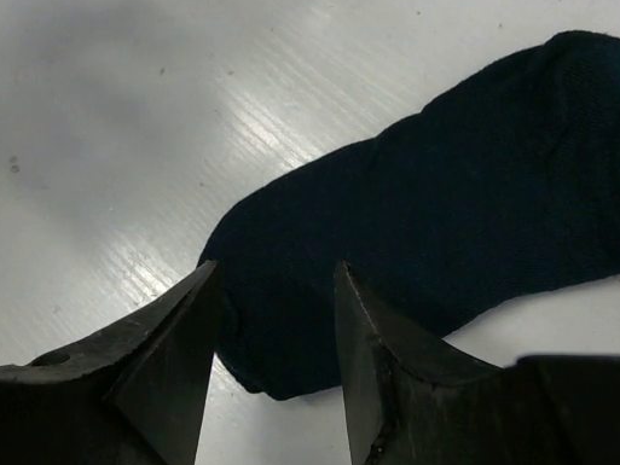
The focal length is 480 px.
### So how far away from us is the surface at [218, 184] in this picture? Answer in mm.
about 206 mm

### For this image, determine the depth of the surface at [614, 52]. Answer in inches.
about 6.8 in

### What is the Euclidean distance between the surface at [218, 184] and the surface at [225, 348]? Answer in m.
about 0.072 m

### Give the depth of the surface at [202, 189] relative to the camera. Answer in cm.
about 20.6 cm

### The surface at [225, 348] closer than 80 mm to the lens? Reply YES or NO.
NO

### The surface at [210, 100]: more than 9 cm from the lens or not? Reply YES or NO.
YES

